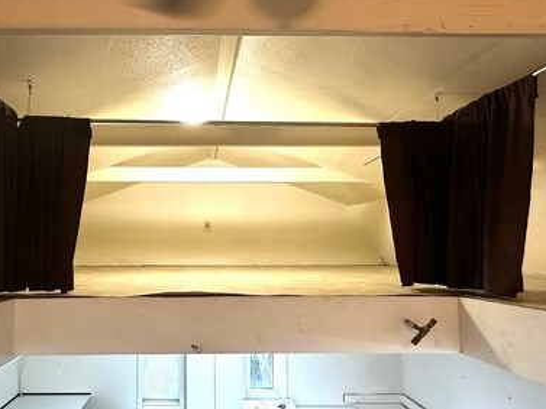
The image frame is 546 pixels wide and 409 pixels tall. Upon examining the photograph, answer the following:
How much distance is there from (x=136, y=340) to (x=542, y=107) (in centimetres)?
280

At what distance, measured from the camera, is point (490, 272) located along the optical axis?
7.58ft

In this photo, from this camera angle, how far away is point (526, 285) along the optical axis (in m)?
3.13

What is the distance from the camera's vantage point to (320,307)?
2351mm

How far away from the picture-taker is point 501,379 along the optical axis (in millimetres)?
4153

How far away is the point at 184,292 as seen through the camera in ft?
7.53

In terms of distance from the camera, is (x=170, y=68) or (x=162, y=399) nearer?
(x=170, y=68)

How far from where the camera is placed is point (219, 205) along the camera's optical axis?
5.59m

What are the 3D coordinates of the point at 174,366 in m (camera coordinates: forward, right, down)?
(5.45, -1.39, 2.27)

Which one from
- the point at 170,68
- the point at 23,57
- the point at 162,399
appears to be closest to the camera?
the point at 23,57

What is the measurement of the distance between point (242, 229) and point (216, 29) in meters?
4.30

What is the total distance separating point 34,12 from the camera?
4.86 ft

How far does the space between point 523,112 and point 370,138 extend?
147 cm

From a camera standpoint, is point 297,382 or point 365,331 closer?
point 365,331

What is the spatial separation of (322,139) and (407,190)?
100cm

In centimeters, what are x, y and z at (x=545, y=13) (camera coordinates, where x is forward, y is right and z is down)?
(188, 105, -75)

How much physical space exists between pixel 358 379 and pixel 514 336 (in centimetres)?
416

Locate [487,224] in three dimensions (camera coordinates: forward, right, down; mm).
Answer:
(2341, 1075, 113)

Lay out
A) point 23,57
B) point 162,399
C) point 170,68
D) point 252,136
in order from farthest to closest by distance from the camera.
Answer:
point 162,399 > point 252,136 > point 170,68 > point 23,57

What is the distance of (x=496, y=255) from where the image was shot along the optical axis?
2.30 m

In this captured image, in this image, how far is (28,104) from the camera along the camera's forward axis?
8.26 feet

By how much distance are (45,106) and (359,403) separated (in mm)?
5363

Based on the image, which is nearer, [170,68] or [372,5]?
[372,5]
